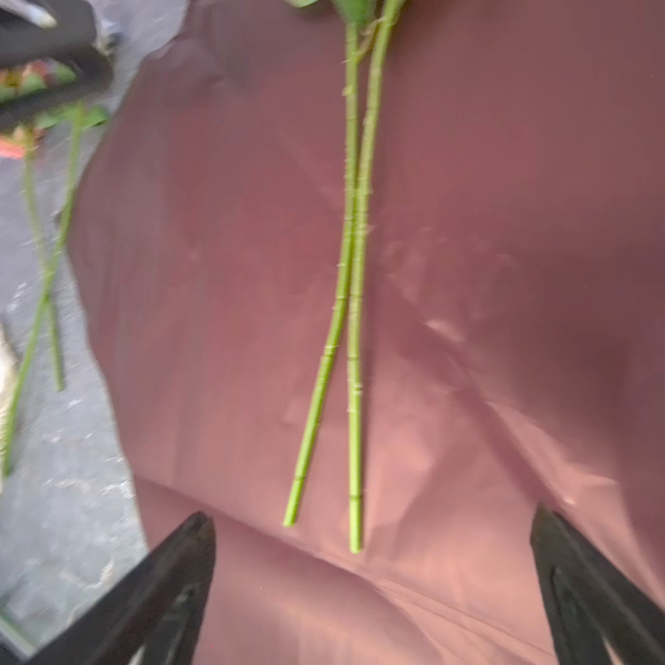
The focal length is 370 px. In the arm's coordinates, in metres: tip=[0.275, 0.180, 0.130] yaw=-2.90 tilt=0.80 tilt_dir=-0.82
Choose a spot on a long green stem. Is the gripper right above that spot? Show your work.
Long green stem: pixel (351, 26)
Going straight down, the gripper lands at: (466, 466)
Gap right in the image ≈ -0.065 m
Gap up in the image ≈ 0.282 m
Image right, in the arm's axes = (cos(yaw), sin(yaw)) = (cos(-2.90), sin(-2.90)) = (-0.971, -0.239)
Image up, in the arm's axes = (-sin(yaw), cos(yaw)) = (0.239, -0.971)
Move = gap right × image right + gap up × image up = -0.065 × (-0.971, -0.239) + 0.282 × (0.239, -0.971) = (0.131, -0.258) m
Target = tip + move = (0.275, 0.180) + (0.131, -0.258) = (0.406, -0.078) m
Distance to move = √(0.131² + (-0.258)²) = 0.289 m
Lined up (within 0.02 m)? 0.289 ≥ 0.02, so no
